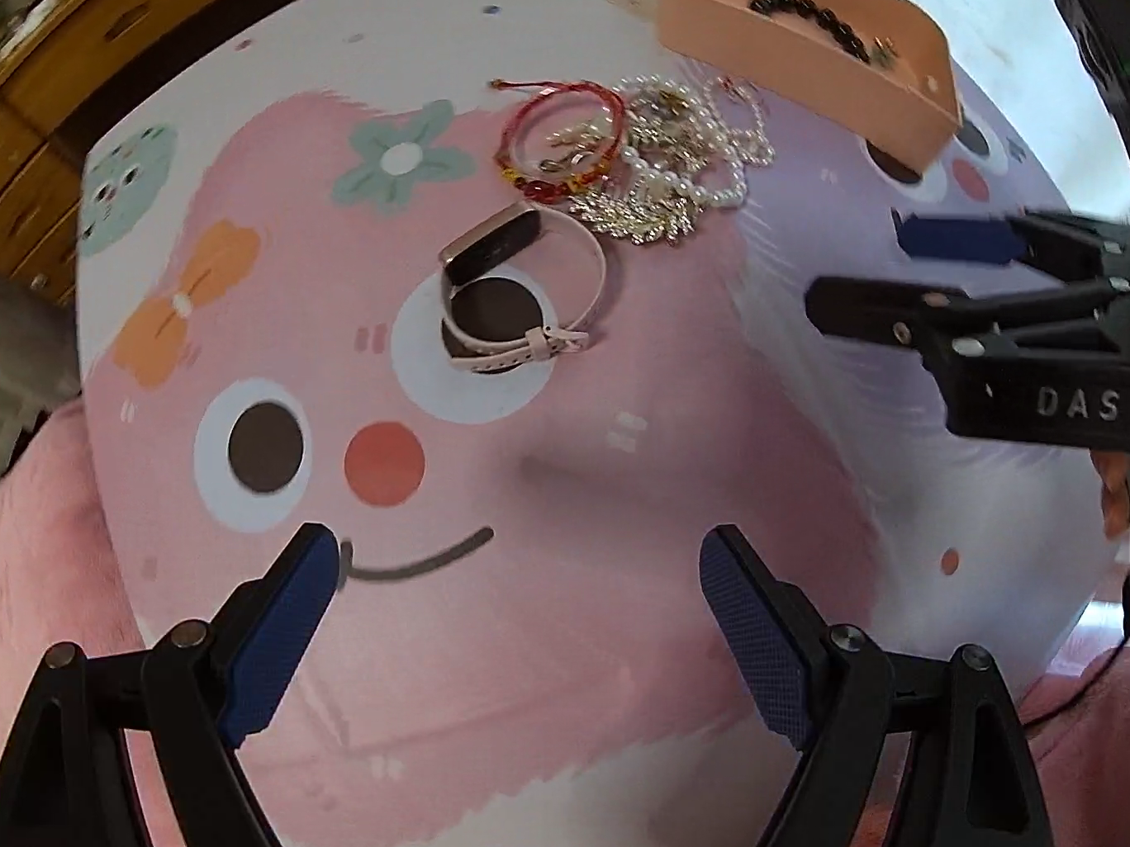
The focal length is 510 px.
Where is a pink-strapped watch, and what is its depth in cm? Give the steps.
Pixel: (517, 299)
Edge pixels: (442, 299), (606, 267)
Span in pixels = √((606 - 442)² + (299 - 267)²) = 167 px
True span ≈ 6.9 cm
Depth = focal length · true span / span in pixels = 510 · 6.9 / 167 = 21.1 cm
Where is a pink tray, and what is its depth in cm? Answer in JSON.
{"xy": [790, 68], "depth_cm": 19.7}
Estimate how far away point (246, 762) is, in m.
0.17
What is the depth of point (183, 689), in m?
0.06
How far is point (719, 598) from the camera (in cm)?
9.9
